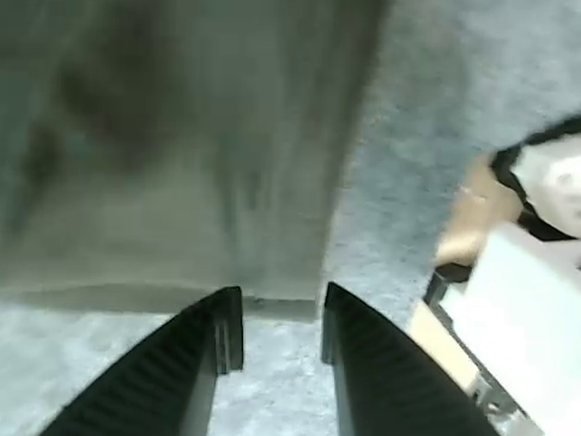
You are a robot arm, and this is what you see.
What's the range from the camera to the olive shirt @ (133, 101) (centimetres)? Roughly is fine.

14

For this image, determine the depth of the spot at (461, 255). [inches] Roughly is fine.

8

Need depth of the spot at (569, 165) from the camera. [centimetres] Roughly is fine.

18

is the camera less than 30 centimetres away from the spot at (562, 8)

yes

